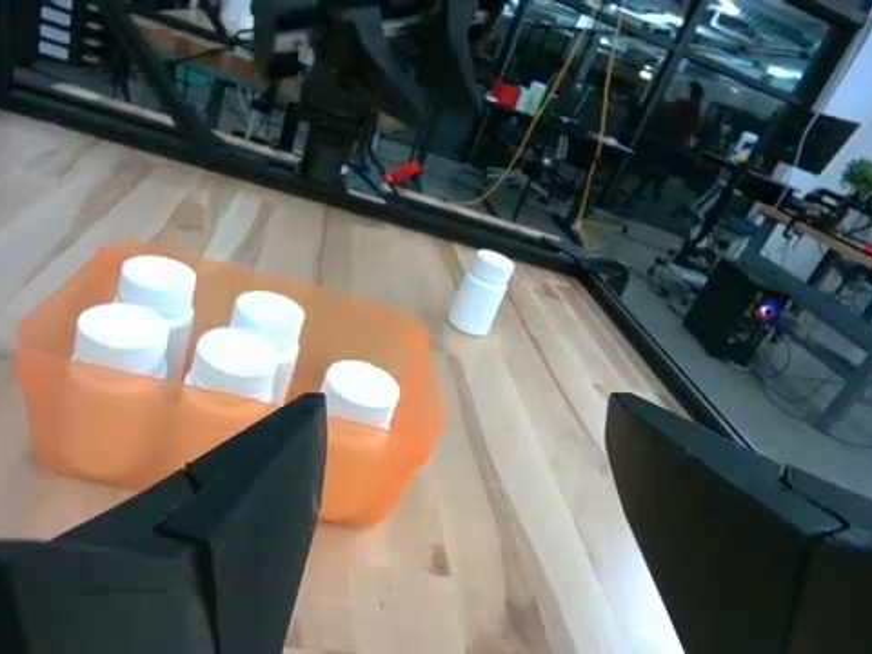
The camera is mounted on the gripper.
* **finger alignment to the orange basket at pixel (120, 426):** left 14 centimeters, then down 7 centimeters
